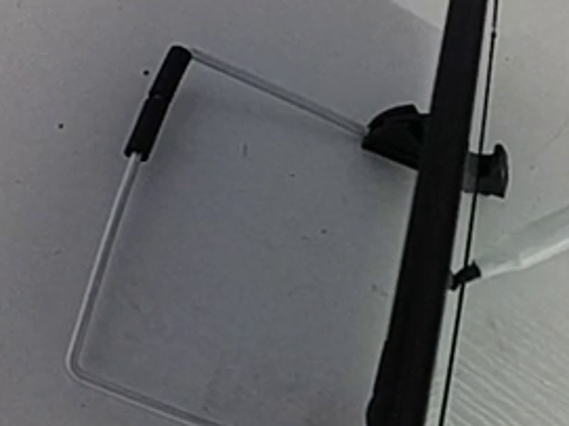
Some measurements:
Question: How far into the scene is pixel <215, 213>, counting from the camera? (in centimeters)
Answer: 30 centimeters

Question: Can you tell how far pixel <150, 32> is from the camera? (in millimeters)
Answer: 332 millimeters

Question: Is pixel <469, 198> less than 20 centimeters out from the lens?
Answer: no

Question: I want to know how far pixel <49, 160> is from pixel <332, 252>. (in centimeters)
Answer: 13 centimeters

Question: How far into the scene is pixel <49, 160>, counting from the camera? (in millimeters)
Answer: 291 millimeters

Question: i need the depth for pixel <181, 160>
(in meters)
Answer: 0.31 meters

